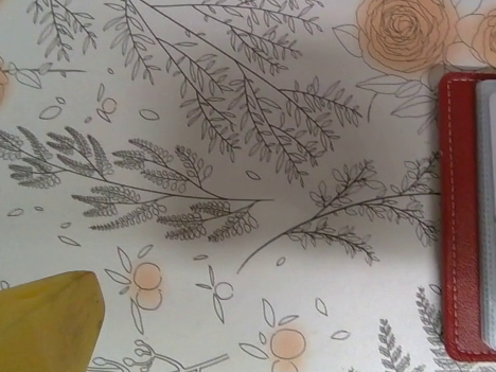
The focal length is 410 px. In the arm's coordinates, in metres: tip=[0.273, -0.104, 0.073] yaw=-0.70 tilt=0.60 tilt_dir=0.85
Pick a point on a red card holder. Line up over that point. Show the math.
Red card holder: at (465, 344)
Where the gripper would land: (302, 251)
Gap right in the picture: about 0.058 m
Gap up in the picture: about -0.033 m
Picture right, in the arm's axes = (cos(yaw), sin(yaw)) = (cos(-0.70), sin(-0.70)) = (0.765, -0.644)
Picture up, in the arm's axes = (-sin(yaw), cos(yaw)) = (0.644, 0.765)
Move = gap right * picture right + gap up * picture up = 0.058 * (0.765, -0.644) + (-0.033) * (0.644, 0.765) = (0.023, -0.063) m
New position = tip + move = (0.273, -0.104) + (0.023, -0.063) = (0.296, -0.167) m
Distance to move = sqrt(0.023^2 + (-0.063)^2) = 0.067 m
Already lined up (within 0.02 m)? 0.067 >= 0.02, so no
